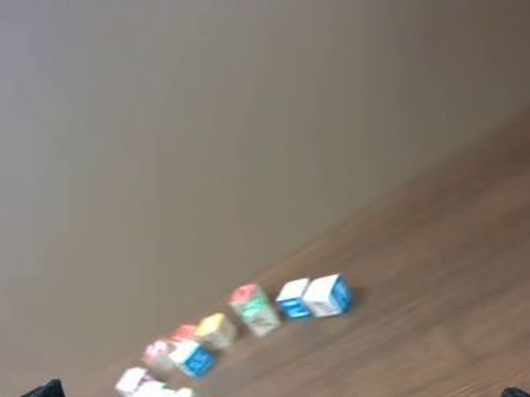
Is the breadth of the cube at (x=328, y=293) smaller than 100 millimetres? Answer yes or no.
Yes
